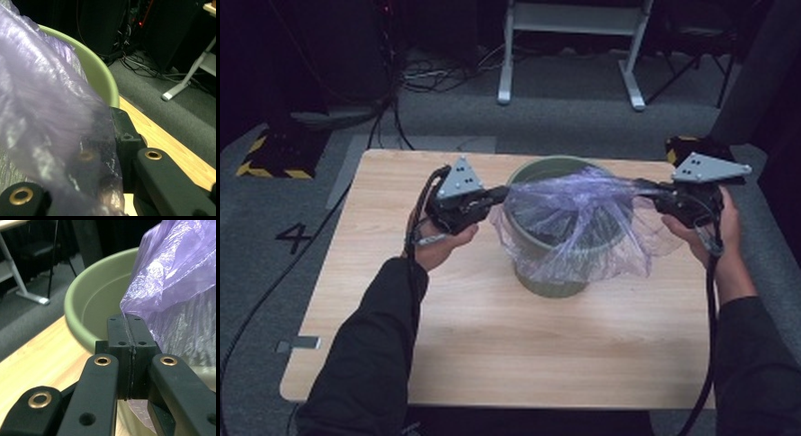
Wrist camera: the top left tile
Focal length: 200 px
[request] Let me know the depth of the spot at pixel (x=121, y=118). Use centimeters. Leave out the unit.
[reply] 9.3
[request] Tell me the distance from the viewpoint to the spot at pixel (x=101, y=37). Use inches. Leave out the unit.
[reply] 63.6
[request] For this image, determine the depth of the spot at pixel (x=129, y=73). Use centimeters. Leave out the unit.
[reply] 184.4
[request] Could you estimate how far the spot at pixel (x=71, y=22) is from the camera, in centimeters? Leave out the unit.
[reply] 156.8
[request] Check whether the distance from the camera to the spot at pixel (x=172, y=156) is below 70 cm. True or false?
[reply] true
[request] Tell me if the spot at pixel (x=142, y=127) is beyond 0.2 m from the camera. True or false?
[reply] true
